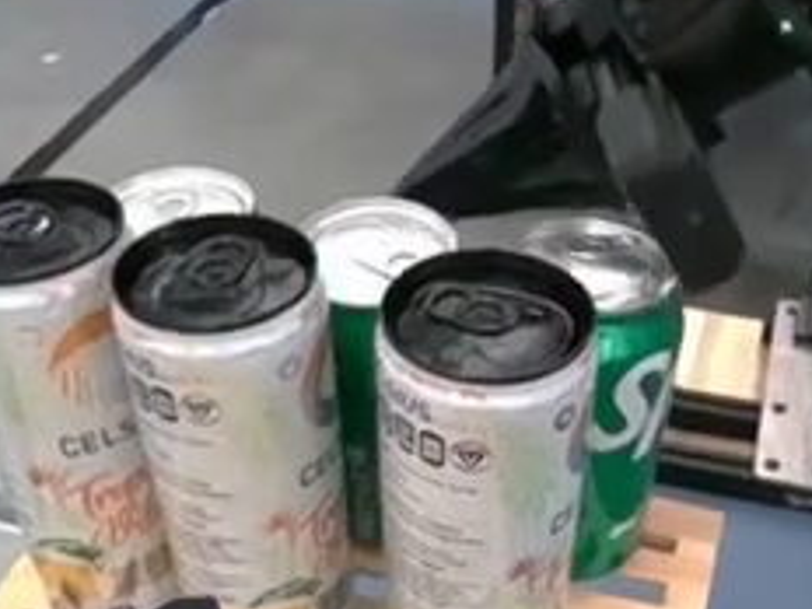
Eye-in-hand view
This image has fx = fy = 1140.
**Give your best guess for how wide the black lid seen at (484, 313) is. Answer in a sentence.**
It's about 5 cm across.

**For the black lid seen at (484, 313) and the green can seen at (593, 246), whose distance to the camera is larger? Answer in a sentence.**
The green can is the farther one.

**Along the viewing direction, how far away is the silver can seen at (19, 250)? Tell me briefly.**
About 30 cm.

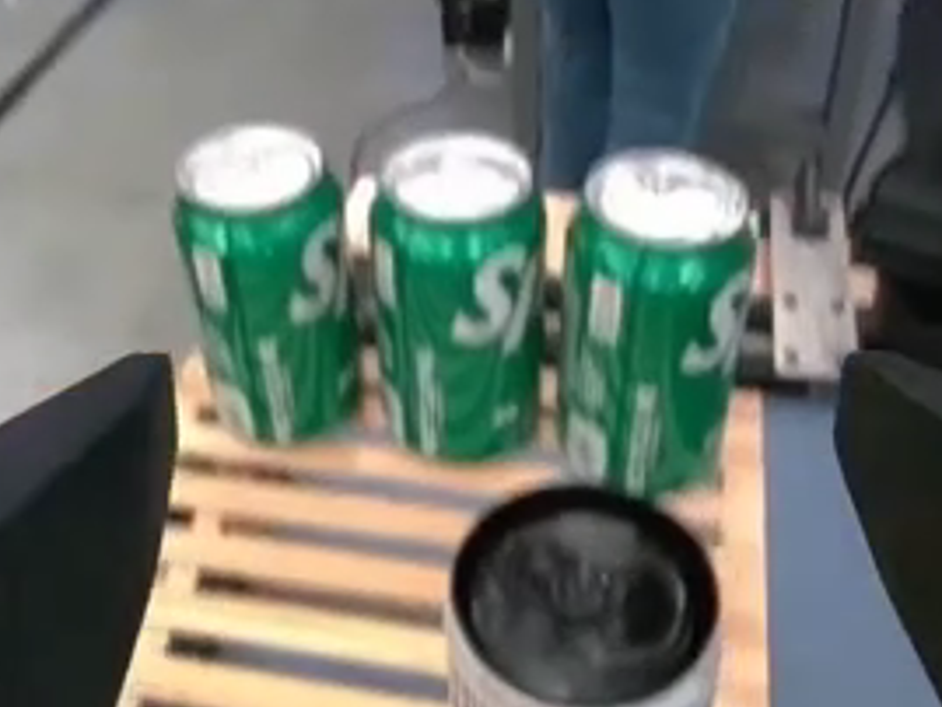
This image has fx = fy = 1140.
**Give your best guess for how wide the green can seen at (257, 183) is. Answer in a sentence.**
It's about 6 cm across.

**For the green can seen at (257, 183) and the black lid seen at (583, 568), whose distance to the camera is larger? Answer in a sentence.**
The green can is the farther one.

